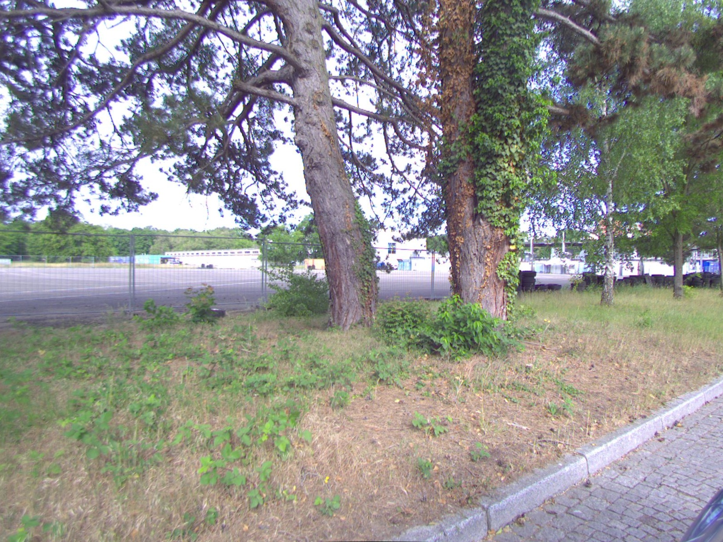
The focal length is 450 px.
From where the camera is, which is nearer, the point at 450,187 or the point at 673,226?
the point at 450,187

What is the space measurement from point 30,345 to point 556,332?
7652mm

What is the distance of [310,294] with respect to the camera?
12.0m

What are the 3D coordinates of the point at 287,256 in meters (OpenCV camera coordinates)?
(-2.02, -0.37, 12.32)

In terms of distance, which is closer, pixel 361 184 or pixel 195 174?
pixel 195 174

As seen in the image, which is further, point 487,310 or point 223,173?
point 223,173

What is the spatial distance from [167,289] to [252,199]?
9.03 metres

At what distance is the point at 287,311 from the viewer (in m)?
11.2

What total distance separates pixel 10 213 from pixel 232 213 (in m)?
6.17

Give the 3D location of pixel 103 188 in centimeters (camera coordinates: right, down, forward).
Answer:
(-639, -197, 1132)

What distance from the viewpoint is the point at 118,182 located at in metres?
10.6

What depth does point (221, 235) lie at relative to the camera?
12567 millimetres

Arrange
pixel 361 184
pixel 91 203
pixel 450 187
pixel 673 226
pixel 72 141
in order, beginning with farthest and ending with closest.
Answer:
pixel 673 226
pixel 361 184
pixel 91 203
pixel 72 141
pixel 450 187

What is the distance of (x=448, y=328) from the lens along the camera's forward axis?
5618 mm

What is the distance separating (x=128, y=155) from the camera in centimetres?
1089

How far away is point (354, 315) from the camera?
7241 mm

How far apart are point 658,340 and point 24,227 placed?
12494mm

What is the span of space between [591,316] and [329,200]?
21.3 ft

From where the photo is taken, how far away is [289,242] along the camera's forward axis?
13.8m

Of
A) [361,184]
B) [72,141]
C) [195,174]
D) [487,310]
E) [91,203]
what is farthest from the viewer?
[361,184]

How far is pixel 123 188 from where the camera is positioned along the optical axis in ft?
36.6

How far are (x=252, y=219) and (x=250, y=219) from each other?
0.09 metres

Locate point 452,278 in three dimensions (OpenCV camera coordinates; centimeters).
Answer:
(131, 10, 645)
